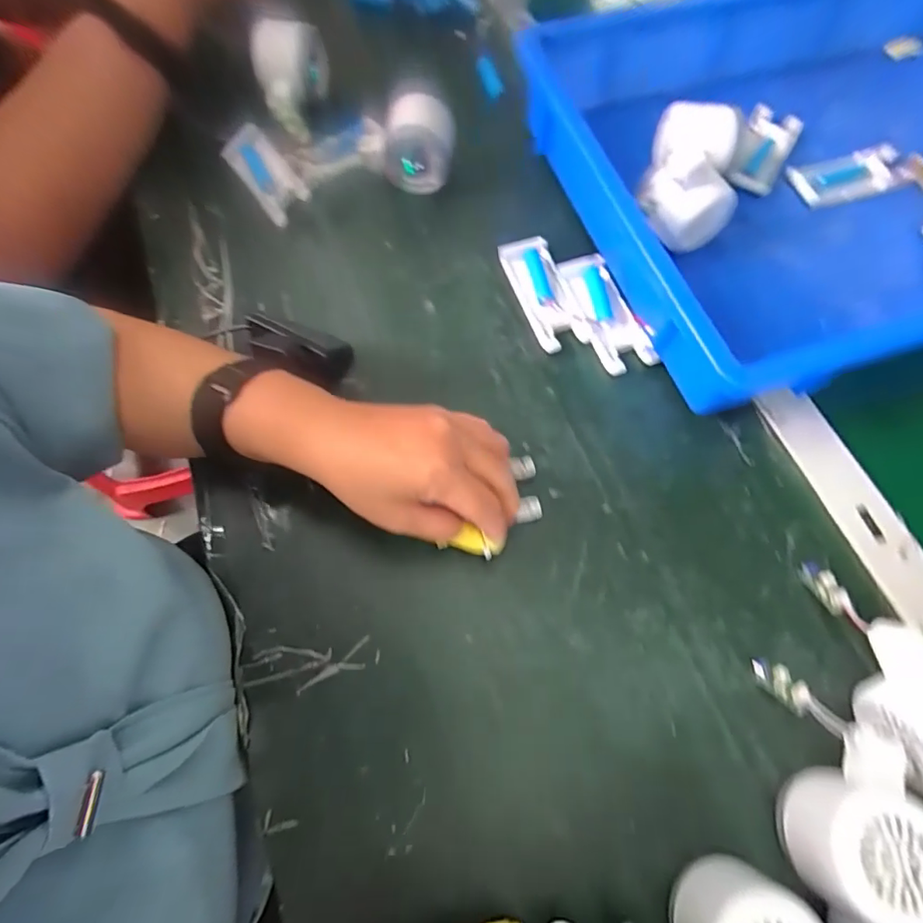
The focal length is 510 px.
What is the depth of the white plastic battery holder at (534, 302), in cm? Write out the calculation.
Opposite edges: (518, 241), (556, 353)
True size ≈ 9.6 cm
Apparent size = sqrt((556 - 518)^2 + (353 - 241)^2) = 118 px
Distance from the camera = focal length * true size / apparent size = 510 * 9.6 / 118 = 41.5 cm
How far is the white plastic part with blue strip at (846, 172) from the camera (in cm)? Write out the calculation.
Opposite edges: (789, 184), (922, 160)
True size ≈ 12.3 cm
Apparent size = sqrt((922 - 789)^2 + (184 - 160)^2) = 135 px
Distance from the camera = focal length * true size / apparent size = 510 * 12.3 / 135 = 46.5 cm
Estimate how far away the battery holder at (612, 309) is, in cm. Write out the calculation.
Opposite edges: (568, 260), (624, 373)
True size ≈ 10.1 cm
Apparent size = sqrt((624 - 568)^2 + (373 - 260)^2) = 126 px
Distance from the camera = focal length * true size / apparent size = 510 * 10.1 / 126 = 40.9 cm
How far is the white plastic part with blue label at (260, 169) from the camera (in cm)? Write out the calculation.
Opposite edges: (226, 142), (288, 222)
True size ≈ 9.1 cm
Apparent size = sqrt((288 - 226)^2 + (222 - 142)^2) = 101 px
Distance from the camera = focal length * true size / apparent size = 510 * 9.1 / 101 = 46.0 cm
